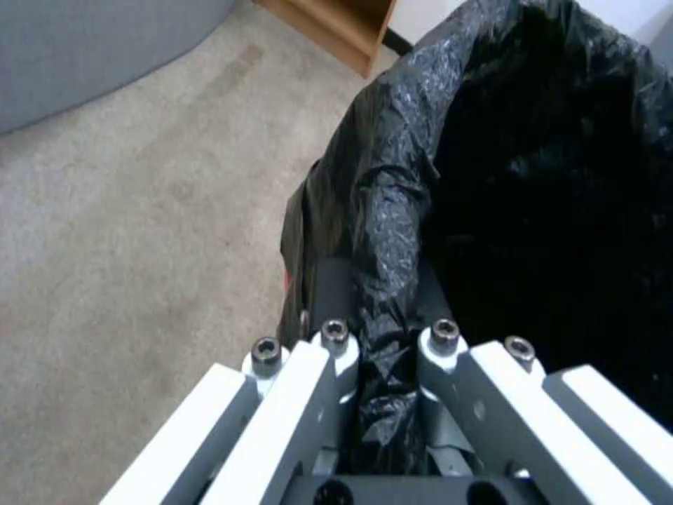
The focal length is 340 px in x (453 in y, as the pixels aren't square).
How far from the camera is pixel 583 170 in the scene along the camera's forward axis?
0.185 metres

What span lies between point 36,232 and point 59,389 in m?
0.171

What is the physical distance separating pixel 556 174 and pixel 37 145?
63.9 cm

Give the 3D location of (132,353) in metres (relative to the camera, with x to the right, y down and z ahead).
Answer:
(-0.245, 0.091, 0.409)

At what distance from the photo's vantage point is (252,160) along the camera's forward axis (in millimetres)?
671

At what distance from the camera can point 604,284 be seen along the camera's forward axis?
0.662ft

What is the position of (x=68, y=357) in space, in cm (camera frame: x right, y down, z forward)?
(-30.1, 8.8, 38.0)

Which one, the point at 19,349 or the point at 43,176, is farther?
the point at 43,176

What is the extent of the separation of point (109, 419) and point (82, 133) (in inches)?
14.10

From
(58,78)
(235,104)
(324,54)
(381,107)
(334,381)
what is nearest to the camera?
(334,381)

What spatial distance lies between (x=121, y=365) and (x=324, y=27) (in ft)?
2.964

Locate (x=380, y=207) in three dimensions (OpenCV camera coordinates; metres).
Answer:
(0.013, -0.010, 0.105)

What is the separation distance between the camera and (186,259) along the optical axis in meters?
0.503

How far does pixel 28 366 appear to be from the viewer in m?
0.362

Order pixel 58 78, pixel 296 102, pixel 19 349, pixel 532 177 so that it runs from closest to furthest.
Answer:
pixel 532 177, pixel 19 349, pixel 58 78, pixel 296 102

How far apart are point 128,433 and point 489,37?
423mm

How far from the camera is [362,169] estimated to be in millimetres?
112

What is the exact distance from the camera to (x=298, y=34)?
41.11 inches

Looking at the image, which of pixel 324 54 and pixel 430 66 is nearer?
pixel 430 66

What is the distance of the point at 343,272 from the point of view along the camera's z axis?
0.113m

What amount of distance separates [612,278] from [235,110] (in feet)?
2.266

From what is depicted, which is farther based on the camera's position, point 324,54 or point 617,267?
point 324,54

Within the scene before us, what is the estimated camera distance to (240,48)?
861 millimetres
